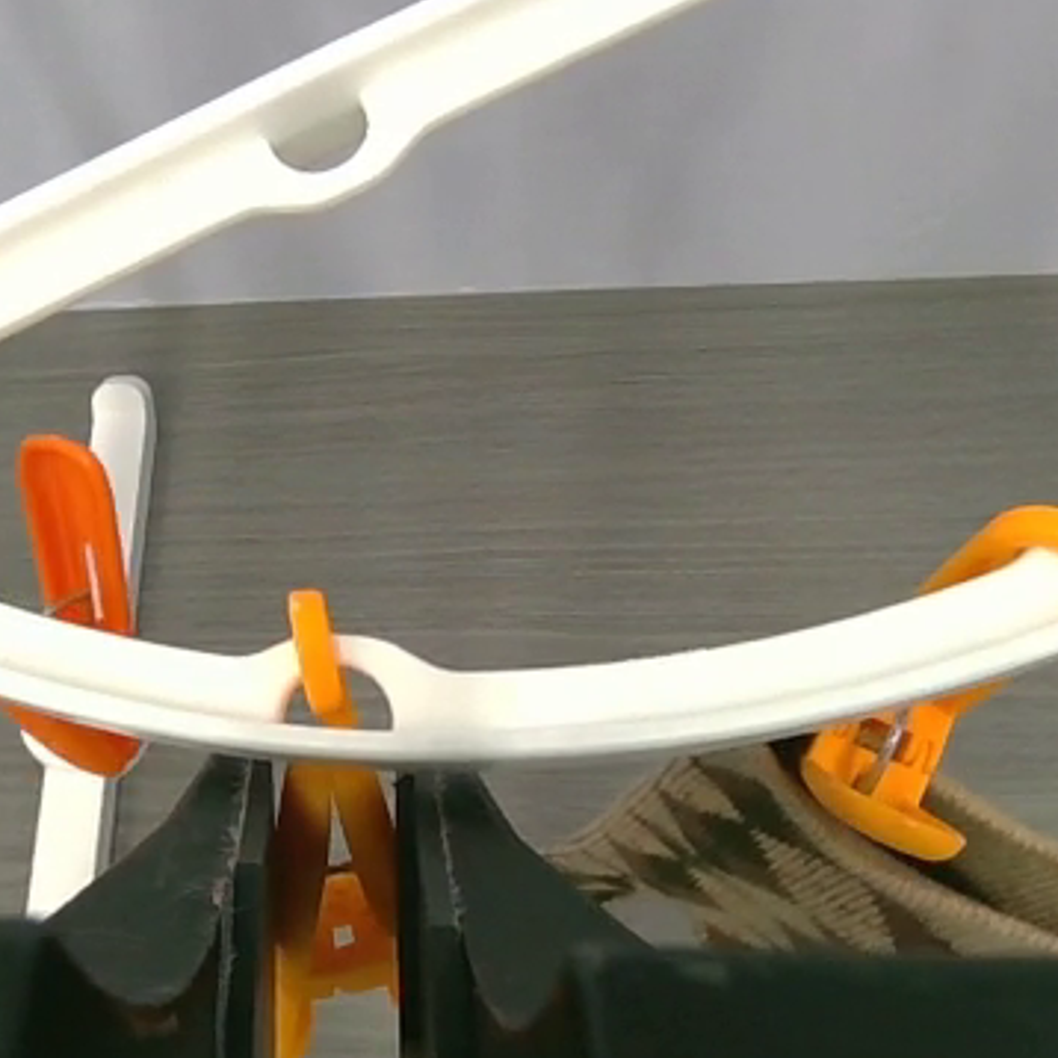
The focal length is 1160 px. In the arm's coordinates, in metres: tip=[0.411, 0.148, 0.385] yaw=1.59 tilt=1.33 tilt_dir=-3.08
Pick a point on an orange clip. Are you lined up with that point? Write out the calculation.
Orange clip: at (332, 917)
Spot straight below the gripper: (358, 767)
Offset right in the image ≈ -0.001 m
Offset up in the image ≈ -0.020 m
Image right, in the arm's axes = (cos(yaw), sin(yaw)) = (cos(1.59), sin(1.59)) = (-0.019, 1.000)
Image up, in the arm's axes = (-sin(yaw), cos(yaw)) = (-1.000, -0.019)
Move = offset right · image right + offset up · image up = -0.001 · (-0.019, 1.000) + (-0.020) · (-1.000, -0.019) = (0.020, -0.001) m
Goal = tip + move = (0.411, 0.148) + (0.020, -0.001) = (0.431, 0.147) m
Distance to move = √(0.020² + (-0.001)²) = 0.02002 m
Lined up (within 0.02 m)? 0.02002 ≥ 0.02, so no
